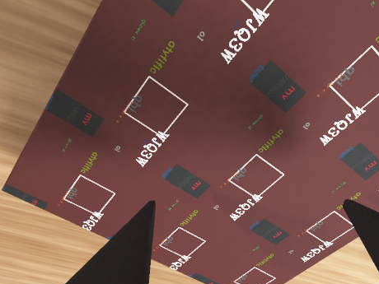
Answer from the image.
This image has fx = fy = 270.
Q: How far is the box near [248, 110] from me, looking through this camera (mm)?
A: 120 mm.
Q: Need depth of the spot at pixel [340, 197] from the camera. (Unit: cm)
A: 14.6 cm.
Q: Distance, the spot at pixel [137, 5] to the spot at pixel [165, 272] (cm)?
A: 20.8 cm.
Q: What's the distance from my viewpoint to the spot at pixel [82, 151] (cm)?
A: 12.7 cm.
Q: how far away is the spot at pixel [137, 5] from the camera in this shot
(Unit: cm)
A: 9.9 cm.
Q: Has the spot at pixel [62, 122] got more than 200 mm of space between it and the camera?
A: No.
